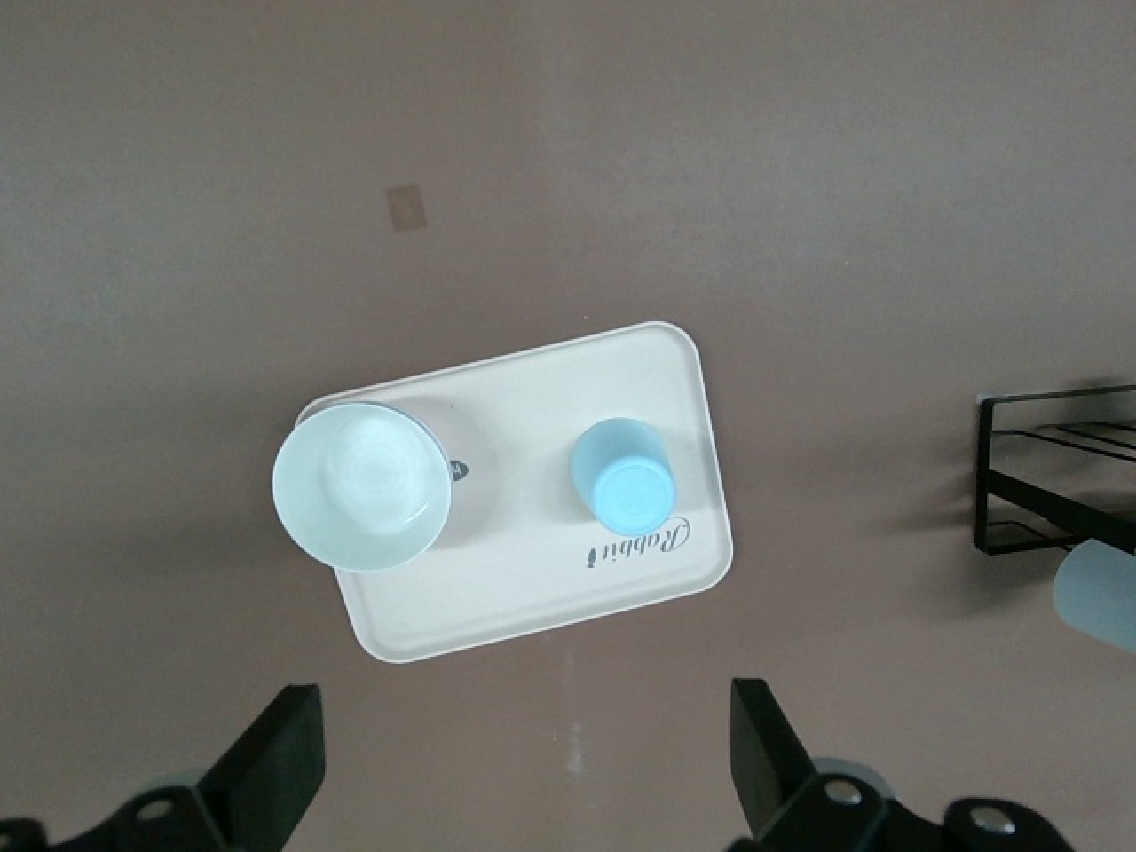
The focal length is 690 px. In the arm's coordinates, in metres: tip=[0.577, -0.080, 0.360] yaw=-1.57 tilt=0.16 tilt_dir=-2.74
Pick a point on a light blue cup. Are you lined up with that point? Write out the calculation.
Light blue cup: at (622, 469)
Where the gripper would land: (529, 405)
Offset right in the picture ≈ 0.059 m
Offset up in the picture ≈ -0.027 m
Picture right, in the arm's axes = (cos(yaw), sin(yaw)) = (cos(-1.57), sin(-1.57)) = (0.001, -1.000)
Picture up, in the arm's axes = (-sin(yaw), cos(yaw)) = (1.000, 0.001)
Move = offset right · picture right + offset up · picture up = 0.059 · (0.001, -1.000) + (-0.027) · (1.000, 0.001) = (-0.027, -0.059) m
Goal = tip + move = (0.577, -0.080) + (-0.027, -0.059) = (0.550, -0.139) m
Distance to move = √((-0.027)² + (-0.059)²) = 0.065 m
Lined up (within 0.02 m)? 0.065 ≥ 0.02, so no
